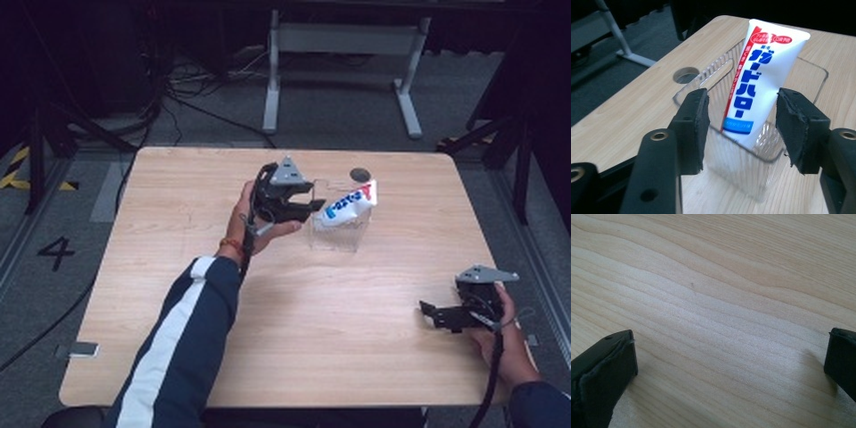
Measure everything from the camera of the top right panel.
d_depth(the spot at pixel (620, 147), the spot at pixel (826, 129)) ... 0.20 meters
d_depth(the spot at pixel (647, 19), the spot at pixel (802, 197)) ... 1.95 meters
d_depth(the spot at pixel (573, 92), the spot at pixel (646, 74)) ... 1.10 meters
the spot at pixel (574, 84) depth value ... 1.55 meters
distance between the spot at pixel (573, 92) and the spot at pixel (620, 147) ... 1.51 meters
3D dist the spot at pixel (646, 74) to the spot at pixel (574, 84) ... 1.49 meters
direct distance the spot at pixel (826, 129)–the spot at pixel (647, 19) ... 2.40 meters
